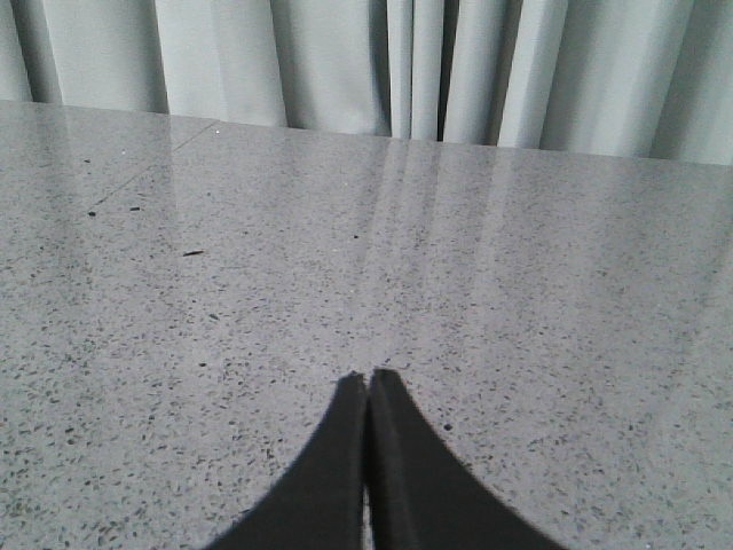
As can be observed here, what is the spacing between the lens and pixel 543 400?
9.40 inches

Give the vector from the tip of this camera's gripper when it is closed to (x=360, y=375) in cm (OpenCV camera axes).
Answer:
(-0.5, 1.6, 12.4)

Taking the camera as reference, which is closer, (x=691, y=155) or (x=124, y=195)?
(x=124, y=195)

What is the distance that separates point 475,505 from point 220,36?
58.5 cm

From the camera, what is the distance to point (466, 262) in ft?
1.151

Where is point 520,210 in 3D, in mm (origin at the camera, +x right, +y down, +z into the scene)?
(117, -42, 440)

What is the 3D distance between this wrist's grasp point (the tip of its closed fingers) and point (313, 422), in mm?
109

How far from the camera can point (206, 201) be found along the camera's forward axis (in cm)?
41.5

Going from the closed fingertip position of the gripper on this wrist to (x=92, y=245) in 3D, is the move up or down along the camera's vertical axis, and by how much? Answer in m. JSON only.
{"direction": "up", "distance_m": 0.042}

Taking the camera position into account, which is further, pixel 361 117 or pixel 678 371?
pixel 361 117

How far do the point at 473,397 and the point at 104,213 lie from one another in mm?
279

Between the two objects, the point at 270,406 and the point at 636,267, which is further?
the point at 636,267

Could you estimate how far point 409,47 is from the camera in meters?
0.580

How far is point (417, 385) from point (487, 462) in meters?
0.046

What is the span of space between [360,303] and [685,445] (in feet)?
0.520

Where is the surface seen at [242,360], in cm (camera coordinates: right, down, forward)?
(-5.7, 4.3, 25.0)

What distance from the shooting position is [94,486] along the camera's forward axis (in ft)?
0.617

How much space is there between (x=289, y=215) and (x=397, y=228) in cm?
7.9

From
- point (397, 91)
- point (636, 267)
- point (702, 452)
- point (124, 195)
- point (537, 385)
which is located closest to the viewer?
point (702, 452)

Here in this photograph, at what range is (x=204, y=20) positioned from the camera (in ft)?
1.846

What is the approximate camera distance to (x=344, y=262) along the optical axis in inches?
13.41

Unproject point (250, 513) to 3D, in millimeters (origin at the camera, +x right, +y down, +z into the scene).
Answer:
(-15, 31, 69)

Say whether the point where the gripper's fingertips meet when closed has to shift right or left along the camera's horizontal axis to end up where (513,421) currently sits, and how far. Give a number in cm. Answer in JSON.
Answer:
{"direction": "right", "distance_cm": 5.7}

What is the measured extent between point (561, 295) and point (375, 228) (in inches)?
5.26

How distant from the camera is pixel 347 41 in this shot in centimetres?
59.9

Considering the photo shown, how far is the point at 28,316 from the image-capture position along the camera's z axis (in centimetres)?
26.7

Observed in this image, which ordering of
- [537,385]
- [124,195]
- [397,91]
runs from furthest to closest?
[397,91]
[124,195]
[537,385]
